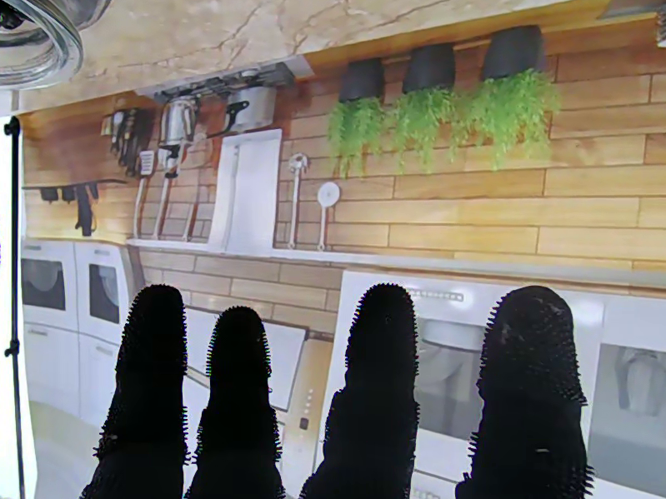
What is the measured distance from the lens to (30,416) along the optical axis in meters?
1.041

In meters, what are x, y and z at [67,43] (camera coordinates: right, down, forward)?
(-0.071, -0.056, 0.115)

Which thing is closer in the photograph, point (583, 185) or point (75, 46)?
point (75, 46)

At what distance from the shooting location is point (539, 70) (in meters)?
0.502

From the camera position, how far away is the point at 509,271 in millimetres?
489

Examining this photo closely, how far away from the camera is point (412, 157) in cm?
54.8

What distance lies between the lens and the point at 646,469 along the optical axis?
1.395 feet

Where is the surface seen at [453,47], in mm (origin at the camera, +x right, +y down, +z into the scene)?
(127, -219, 545)

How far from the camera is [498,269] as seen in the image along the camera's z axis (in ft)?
1.620

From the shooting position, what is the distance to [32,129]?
0.979m

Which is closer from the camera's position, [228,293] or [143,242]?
[228,293]

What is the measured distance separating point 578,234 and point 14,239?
120.5 cm

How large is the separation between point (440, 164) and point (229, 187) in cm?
30.1

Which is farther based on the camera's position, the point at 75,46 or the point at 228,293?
the point at 228,293

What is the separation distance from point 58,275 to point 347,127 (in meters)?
0.800

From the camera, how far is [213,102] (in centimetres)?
70.5

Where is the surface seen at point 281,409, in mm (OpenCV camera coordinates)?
(-68, 208, 580)

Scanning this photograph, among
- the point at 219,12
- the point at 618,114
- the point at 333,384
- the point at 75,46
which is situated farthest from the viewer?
the point at 333,384

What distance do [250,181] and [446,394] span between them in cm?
37.7

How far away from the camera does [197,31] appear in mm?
416

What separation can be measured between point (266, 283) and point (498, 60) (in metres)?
0.367

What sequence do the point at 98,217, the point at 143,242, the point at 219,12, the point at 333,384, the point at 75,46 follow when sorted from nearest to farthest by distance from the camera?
the point at 75,46 → the point at 219,12 → the point at 333,384 → the point at 143,242 → the point at 98,217

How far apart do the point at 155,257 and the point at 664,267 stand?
641 millimetres
